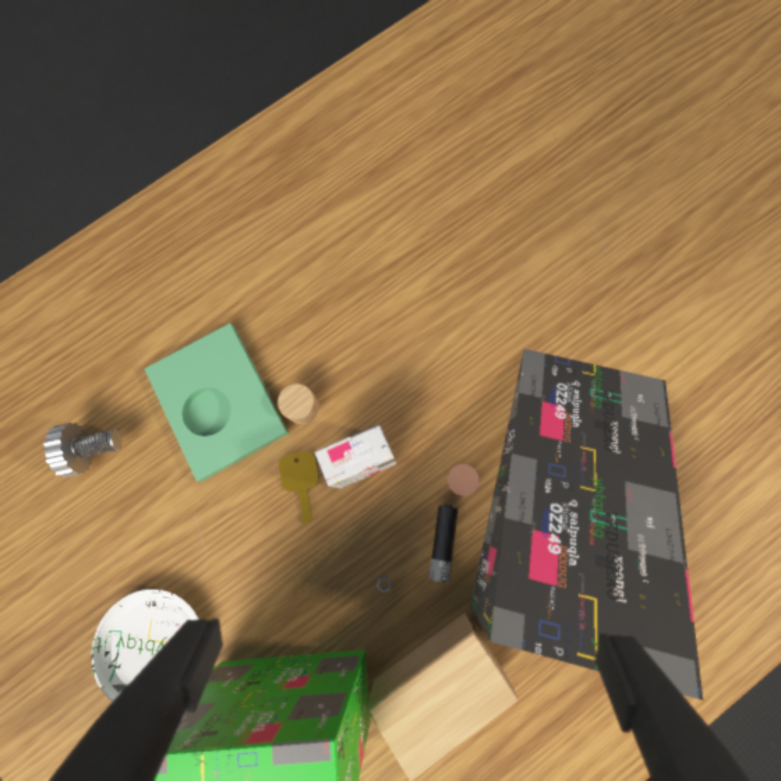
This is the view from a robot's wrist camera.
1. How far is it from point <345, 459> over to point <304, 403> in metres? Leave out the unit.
0.068
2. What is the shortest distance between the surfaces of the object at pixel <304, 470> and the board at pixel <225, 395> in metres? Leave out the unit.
0.013
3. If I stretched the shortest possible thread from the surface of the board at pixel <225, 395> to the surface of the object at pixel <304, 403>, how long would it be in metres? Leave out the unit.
0.005
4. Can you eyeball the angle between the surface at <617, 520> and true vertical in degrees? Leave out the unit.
63
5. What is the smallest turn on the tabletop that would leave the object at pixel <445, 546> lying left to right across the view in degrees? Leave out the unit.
81
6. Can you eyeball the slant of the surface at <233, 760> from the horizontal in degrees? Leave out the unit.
0
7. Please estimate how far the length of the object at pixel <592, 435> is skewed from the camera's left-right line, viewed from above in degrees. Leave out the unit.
76
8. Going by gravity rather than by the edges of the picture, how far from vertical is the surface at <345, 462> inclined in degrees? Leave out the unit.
90
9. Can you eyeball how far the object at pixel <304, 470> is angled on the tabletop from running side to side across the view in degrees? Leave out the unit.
79
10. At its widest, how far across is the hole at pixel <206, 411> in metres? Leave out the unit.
0.037
